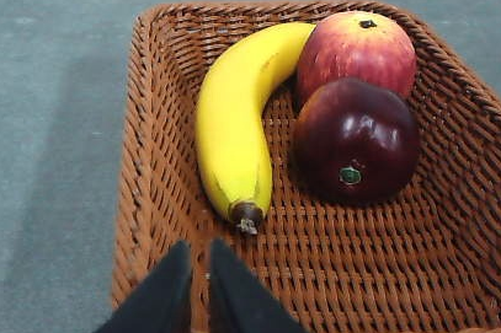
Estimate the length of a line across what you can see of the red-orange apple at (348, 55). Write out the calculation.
Actual size: about 6.9 cm
Edges: (299, 58), (414, 52)
Apparent size = sqrt((414 - 299)^2 + (58 - 52)^2) = 115 px
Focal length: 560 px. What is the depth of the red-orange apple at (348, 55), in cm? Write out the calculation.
Depth = focal length * actual size / apparent size = 560 * 6.9 / 115 = 33.6 cm
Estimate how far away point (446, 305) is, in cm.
25.6
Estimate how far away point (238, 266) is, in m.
0.11
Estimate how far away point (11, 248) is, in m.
0.29
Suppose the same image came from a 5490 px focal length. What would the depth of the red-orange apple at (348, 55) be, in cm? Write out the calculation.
Depth = focal length * actual size / apparent size = 5490 * 6.9 / 115 = 329.4 cm
